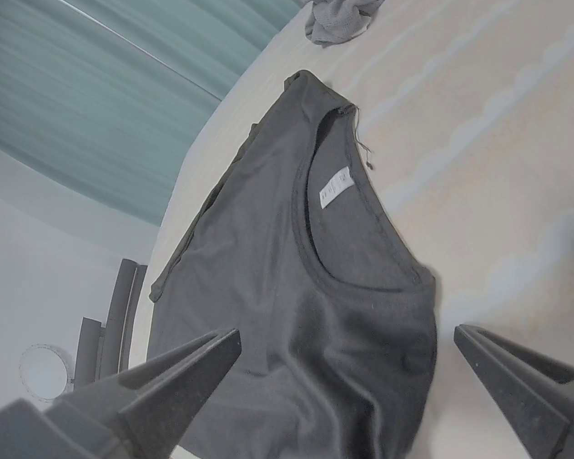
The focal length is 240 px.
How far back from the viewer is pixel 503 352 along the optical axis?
49mm

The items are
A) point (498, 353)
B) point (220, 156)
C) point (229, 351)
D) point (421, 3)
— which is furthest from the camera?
point (220, 156)

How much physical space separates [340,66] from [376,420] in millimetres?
338

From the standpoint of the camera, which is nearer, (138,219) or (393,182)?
(393,182)

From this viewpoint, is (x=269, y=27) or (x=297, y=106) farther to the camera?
(x=269, y=27)

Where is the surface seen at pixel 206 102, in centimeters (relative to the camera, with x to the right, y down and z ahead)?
(-60.3, -87.4, 153.8)

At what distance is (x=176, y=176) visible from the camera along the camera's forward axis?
2095mm

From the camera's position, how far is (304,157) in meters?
0.221

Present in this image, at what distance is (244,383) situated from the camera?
0.179 metres

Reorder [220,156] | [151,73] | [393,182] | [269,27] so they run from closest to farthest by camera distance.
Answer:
[393,182] → [220,156] → [269,27] → [151,73]

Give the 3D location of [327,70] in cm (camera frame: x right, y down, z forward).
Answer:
(4.6, -21.5, 27.5)

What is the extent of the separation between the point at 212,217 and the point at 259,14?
4.629 feet

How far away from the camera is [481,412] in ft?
0.196

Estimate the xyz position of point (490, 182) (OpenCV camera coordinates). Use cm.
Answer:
(9.8, -2.2, 8.6)

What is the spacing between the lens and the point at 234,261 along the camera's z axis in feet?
0.863

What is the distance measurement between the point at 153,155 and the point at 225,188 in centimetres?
194.6

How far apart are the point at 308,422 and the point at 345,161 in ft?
0.586

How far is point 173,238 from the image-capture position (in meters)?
0.653

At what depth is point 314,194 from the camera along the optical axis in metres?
0.188

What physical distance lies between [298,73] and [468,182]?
24.0 cm

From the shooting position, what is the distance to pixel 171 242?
26.43 inches

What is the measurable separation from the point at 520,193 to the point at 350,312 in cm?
10.7

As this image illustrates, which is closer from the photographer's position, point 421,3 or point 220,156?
point 421,3
